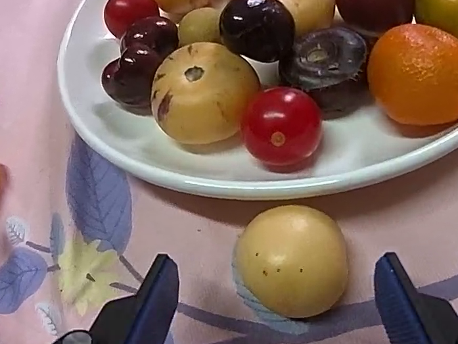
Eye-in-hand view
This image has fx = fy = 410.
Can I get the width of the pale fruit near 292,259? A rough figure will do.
0.04m
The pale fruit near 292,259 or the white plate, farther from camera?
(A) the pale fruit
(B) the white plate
B
